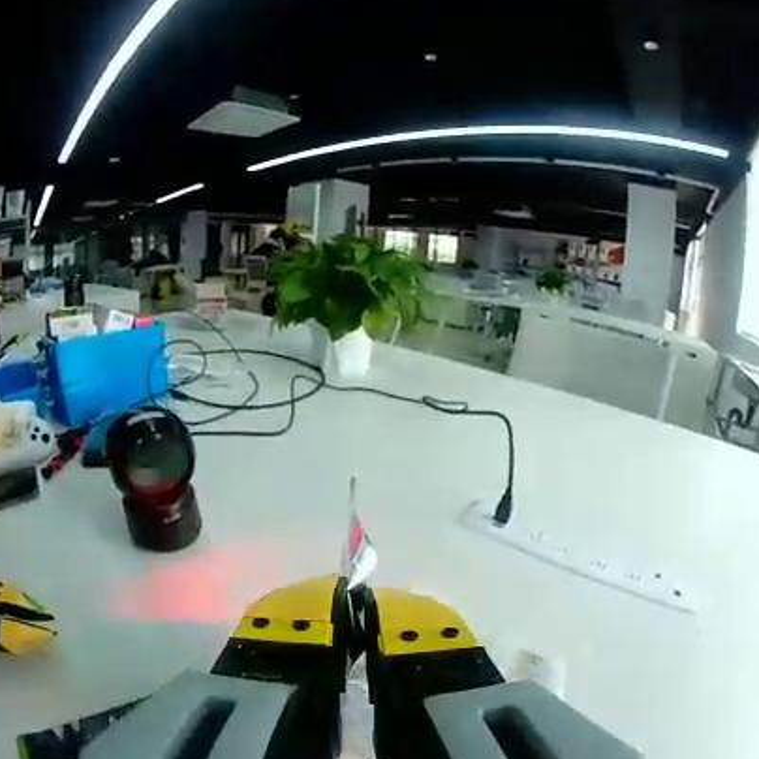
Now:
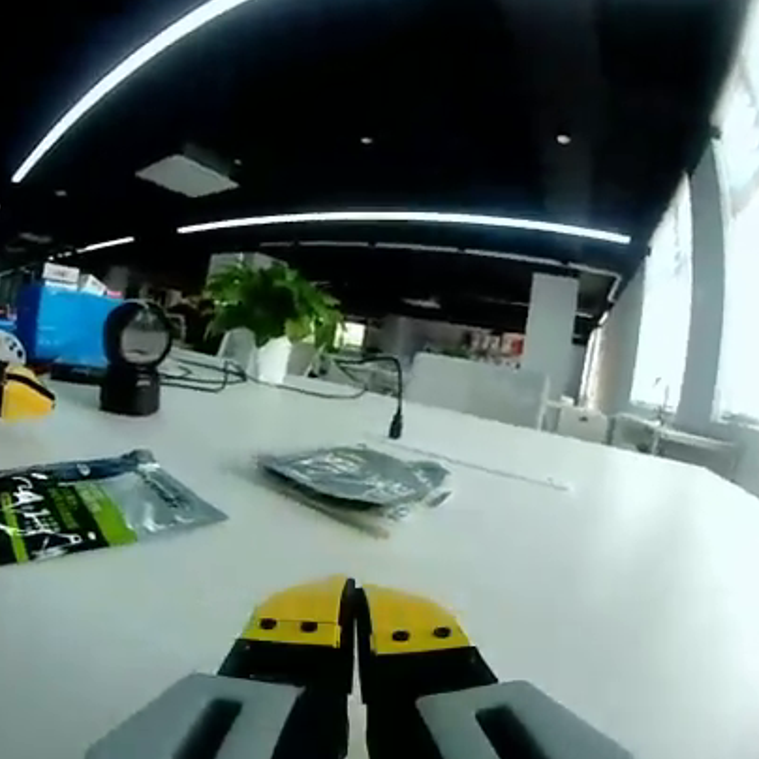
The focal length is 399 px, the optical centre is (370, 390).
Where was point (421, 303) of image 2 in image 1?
[512, 213]
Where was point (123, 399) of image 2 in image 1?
[153, 535]
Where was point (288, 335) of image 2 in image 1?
[366, 328]
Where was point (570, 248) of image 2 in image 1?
[664, 159]
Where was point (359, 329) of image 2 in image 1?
[452, 241]
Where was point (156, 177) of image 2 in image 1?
[211, 126]
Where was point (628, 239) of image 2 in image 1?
[726, 153]
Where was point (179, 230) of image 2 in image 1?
[249, 169]
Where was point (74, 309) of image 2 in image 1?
[99, 356]
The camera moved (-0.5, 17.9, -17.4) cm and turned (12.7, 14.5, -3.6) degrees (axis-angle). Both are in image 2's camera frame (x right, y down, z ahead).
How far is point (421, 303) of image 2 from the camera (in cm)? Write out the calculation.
Match in image 1: (512, 213)
Lens distortion: too large to triangulate
Depth by eye: about 565.5 cm
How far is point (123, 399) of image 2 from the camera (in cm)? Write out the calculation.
Match in image 1: (153, 535)
Lens distortion: too large to triangulate
Depth by eye: about 40.2 cm
